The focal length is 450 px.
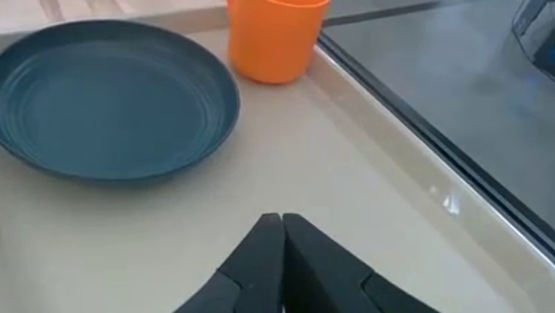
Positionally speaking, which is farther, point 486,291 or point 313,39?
point 313,39

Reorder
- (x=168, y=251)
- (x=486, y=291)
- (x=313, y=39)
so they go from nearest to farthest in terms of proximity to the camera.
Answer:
(x=168, y=251), (x=486, y=291), (x=313, y=39)

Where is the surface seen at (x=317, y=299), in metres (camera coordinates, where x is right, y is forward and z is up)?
(0.006, 0.074, -0.024)

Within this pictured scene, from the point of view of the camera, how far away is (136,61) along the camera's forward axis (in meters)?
0.400

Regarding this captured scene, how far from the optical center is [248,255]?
0.080 metres

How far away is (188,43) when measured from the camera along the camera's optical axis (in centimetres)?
41.1

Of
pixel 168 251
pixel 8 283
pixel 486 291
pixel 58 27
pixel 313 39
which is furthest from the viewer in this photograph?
pixel 313 39

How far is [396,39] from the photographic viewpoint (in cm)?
255.5

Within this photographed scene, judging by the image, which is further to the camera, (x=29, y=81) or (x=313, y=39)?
(x=313, y=39)

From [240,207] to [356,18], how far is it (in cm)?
247.2

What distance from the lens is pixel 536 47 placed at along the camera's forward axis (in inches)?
110.84

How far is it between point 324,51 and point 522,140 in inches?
77.57

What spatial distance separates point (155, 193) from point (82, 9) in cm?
27.1

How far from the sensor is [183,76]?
399 mm

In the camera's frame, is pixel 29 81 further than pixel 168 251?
Yes

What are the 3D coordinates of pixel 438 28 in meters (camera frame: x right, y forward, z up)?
(0.954, 2.773, 0.767)

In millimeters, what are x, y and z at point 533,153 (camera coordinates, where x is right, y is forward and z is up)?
(1135, 2084, 14)

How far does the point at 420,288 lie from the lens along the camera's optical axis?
12.71 inches

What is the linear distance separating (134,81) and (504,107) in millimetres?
2296

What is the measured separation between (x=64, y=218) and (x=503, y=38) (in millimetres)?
3109

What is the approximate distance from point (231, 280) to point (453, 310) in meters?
0.291

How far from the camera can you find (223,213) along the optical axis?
0.326 meters

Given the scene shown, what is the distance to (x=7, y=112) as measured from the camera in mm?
318
